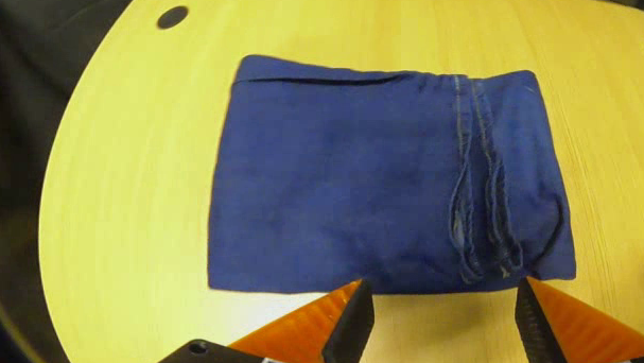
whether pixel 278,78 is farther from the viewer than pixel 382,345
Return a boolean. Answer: true
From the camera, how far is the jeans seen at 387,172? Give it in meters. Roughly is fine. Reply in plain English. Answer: Approximately 0.29 m.
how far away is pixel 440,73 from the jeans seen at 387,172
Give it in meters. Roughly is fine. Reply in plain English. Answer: Straight line: 0.15 m.
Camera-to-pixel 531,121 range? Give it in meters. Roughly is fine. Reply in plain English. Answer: About 0.28 m.
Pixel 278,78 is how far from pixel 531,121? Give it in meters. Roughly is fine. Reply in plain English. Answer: Best guess: 0.27 m.
